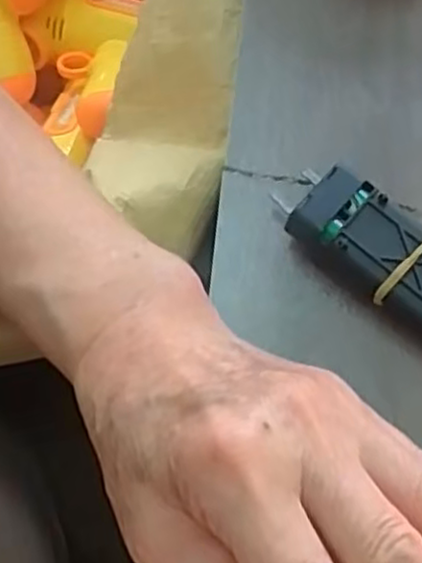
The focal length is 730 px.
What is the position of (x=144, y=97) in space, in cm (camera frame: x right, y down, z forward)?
(-3.5, -9.7, 37.8)

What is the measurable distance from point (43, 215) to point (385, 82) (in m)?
0.159

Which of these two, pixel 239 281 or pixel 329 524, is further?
pixel 239 281

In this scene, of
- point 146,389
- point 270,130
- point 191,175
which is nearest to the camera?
point 146,389

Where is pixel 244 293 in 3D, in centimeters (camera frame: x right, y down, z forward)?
(1.3, 0.4, 28.1)

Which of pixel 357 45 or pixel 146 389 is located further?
pixel 357 45

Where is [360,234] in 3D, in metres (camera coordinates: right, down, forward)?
(0.054, -0.017, 0.261)

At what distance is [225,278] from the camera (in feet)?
0.933

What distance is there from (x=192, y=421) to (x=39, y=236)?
0.300 feet

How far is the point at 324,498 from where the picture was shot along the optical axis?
18.3 centimetres

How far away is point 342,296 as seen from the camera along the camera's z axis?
27.6cm

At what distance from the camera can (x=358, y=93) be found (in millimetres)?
306

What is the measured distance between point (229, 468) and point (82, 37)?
0.381m

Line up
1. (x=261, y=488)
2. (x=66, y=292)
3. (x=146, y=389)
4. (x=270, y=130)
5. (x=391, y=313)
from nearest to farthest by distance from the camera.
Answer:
(x=261, y=488), (x=146, y=389), (x=66, y=292), (x=391, y=313), (x=270, y=130)

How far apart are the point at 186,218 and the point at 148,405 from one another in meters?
0.140

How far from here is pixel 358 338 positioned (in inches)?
10.75

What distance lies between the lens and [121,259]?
247mm

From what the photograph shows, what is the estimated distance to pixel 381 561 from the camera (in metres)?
0.175

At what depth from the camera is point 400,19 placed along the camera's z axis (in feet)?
1.049

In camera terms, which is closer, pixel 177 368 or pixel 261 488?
pixel 261 488

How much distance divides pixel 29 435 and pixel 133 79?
0.190 meters

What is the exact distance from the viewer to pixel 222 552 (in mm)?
202
